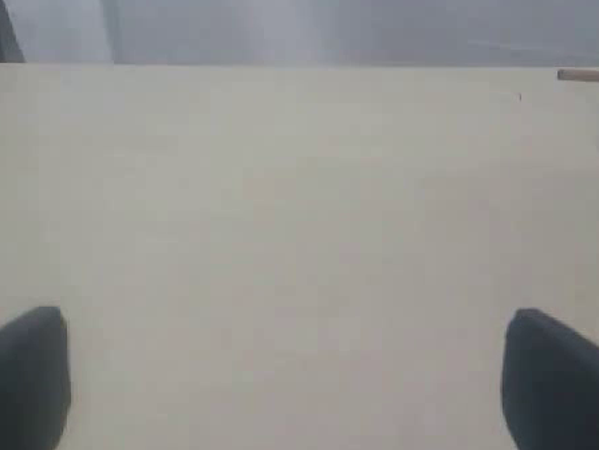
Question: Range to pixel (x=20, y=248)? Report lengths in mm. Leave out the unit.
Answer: 442

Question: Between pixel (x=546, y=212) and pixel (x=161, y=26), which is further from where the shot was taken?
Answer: pixel (x=161, y=26)

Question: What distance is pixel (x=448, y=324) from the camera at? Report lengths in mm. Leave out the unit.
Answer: 391

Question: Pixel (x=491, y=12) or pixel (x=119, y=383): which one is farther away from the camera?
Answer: pixel (x=491, y=12)

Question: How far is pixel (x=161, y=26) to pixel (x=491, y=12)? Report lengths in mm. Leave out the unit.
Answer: 439

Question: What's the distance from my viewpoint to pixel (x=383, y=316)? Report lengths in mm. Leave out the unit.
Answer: 395

